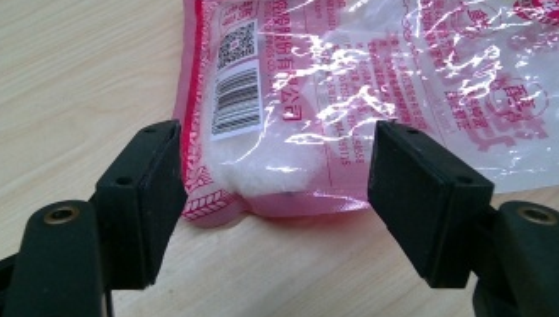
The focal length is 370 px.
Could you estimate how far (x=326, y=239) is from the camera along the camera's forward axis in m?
0.154

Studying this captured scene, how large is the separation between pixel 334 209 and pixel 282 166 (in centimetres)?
2.6

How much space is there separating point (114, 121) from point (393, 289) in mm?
158

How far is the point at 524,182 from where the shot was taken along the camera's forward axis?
14.4cm

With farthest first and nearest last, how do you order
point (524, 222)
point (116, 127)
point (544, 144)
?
point (116, 127), point (544, 144), point (524, 222)

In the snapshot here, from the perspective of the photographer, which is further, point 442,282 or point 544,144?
point 544,144

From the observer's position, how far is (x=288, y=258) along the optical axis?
0.151 meters

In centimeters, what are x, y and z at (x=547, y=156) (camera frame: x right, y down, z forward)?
(10.0, -0.1, 14.4)

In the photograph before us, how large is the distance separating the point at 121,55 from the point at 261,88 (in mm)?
117

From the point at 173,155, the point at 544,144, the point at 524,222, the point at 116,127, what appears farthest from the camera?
the point at 116,127

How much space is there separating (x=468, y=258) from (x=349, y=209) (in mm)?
70

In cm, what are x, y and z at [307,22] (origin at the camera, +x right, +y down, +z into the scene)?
(1.3, -6.2, 16.8)

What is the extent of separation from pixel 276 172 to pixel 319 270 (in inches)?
1.68

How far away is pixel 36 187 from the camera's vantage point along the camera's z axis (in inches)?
6.91

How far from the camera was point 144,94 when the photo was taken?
0.202 m

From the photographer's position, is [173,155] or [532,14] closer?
[173,155]

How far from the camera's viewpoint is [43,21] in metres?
0.244

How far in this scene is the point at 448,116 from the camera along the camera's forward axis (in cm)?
14.8

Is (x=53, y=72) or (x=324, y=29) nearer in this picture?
(x=324, y=29)

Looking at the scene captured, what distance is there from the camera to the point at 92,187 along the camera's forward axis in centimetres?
17.3

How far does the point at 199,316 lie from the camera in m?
0.142

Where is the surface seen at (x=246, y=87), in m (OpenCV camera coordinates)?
(-0.014, -0.030, 0.155)
